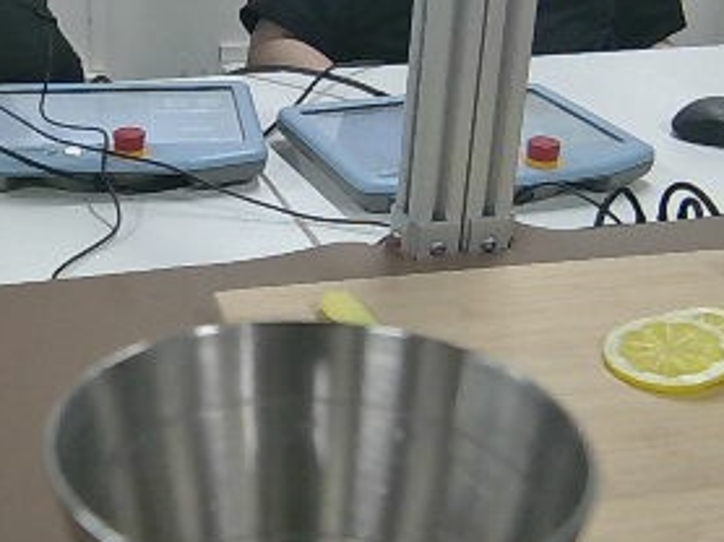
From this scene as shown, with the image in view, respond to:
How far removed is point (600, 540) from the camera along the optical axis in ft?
1.550

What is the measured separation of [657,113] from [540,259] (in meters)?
0.674

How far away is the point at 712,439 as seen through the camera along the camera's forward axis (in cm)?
54.1

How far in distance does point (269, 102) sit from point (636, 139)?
1.199 feet

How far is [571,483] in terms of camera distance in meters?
0.231

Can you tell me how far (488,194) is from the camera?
2.322 feet

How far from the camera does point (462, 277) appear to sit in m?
0.663

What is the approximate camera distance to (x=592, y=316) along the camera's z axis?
634 mm

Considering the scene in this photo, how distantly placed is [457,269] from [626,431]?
0.176 metres

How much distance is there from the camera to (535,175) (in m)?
1.061

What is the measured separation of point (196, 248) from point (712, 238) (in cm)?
38.6

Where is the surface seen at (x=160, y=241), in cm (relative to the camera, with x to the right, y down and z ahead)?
(-16.1, -2.3, 95.9)

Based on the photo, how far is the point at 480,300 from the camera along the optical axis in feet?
2.097

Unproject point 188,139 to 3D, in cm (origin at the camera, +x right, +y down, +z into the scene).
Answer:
(-15.7, -11.9, 108.8)

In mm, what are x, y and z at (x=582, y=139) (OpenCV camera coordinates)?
(202, -123, 1152)

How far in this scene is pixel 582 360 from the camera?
59.2cm
